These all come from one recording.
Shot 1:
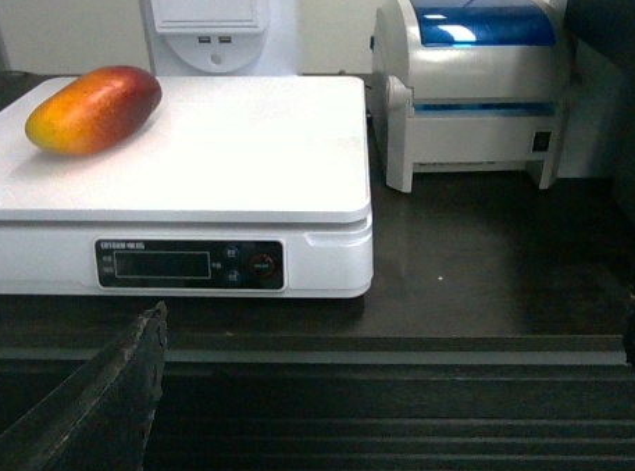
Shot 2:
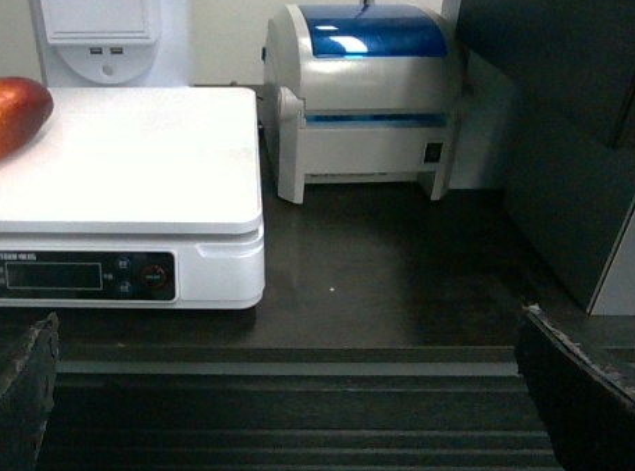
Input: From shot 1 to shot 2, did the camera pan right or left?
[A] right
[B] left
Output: [A]
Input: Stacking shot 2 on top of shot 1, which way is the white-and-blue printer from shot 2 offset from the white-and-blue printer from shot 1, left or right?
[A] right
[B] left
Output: [B]
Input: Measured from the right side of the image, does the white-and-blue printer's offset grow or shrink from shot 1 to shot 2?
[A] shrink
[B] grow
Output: [B]
